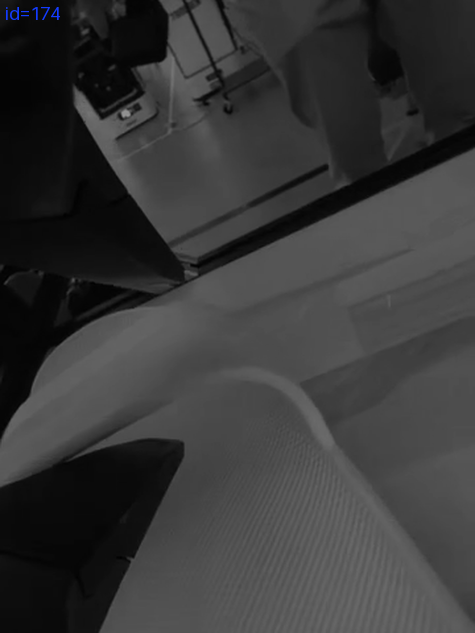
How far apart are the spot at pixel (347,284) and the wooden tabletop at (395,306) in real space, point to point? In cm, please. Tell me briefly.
roughly 2.7cm
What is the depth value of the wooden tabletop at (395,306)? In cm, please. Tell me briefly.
It's 16.9cm away.
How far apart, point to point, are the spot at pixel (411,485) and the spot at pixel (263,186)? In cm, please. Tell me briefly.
approx 205.7cm
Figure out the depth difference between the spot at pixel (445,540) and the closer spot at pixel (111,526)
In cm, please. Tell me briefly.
4.0cm.
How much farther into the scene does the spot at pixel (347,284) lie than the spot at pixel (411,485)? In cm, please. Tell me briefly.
Depth difference is 6.9cm.
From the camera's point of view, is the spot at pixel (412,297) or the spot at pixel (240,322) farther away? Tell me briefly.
It's the spot at pixel (240,322).
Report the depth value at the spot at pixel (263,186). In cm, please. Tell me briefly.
Estimated at 206.5cm.
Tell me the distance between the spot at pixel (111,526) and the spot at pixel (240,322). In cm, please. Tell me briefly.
Best guess: 14.1cm.
